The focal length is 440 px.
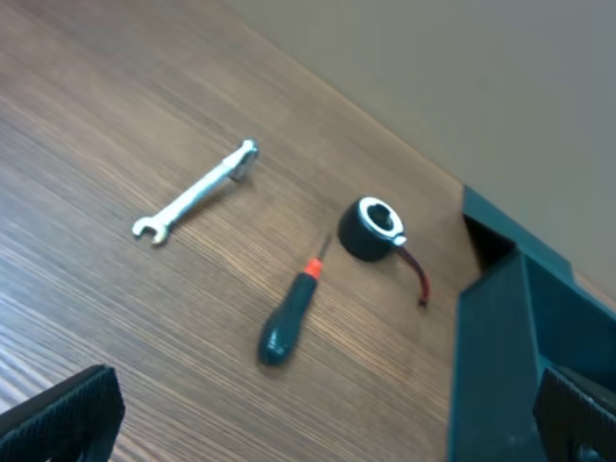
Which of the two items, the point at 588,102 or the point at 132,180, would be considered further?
the point at 588,102

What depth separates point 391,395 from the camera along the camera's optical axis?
307 millimetres

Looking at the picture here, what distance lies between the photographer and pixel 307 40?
59.2 centimetres

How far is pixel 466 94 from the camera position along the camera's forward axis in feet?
1.84

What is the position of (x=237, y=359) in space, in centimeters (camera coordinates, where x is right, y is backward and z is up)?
(-4.2, -26.7, -7.7)

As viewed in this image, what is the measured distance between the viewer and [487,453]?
26.8 centimetres

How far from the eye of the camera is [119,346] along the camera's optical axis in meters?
0.24

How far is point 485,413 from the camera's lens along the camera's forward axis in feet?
0.95

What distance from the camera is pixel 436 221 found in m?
0.51

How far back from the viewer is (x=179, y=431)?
225 mm

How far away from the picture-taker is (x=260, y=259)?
330mm

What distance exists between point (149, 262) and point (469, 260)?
1.140 ft

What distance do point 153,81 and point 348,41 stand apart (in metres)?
0.28

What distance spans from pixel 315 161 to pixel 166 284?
23.0 cm

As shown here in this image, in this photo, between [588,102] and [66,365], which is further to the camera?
[588,102]

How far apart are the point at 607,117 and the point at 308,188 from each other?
392mm

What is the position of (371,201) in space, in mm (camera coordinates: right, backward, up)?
(57, -395, 27)

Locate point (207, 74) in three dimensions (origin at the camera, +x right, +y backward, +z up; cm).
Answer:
(-10.3, -46.3, 16.2)

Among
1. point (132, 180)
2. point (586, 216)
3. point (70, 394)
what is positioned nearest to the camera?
point (70, 394)

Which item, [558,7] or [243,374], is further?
[558,7]

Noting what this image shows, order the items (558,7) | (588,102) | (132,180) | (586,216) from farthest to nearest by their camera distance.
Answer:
(586,216), (588,102), (558,7), (132,180)

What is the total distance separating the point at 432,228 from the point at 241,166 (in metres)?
0.24

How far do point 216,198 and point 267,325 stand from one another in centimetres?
11.9
